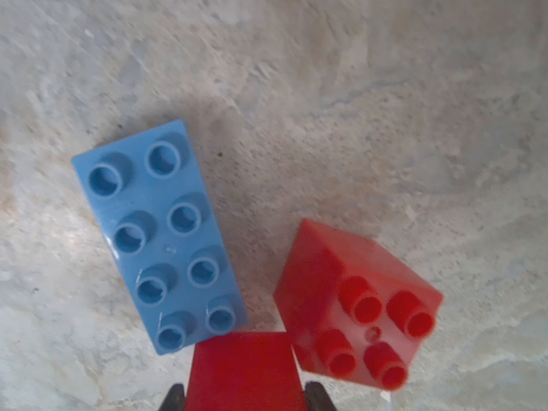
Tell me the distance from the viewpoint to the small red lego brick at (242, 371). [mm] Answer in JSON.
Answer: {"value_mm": 94}
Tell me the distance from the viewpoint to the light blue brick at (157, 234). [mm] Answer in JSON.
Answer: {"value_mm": 94}
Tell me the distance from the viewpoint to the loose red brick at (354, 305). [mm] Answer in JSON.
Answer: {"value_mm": 84}
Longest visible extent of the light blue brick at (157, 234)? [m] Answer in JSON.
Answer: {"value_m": 0.061}
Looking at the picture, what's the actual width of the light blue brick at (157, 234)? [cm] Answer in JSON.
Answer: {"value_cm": 2.9}
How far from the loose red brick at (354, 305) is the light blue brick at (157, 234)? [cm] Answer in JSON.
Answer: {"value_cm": 5.5}
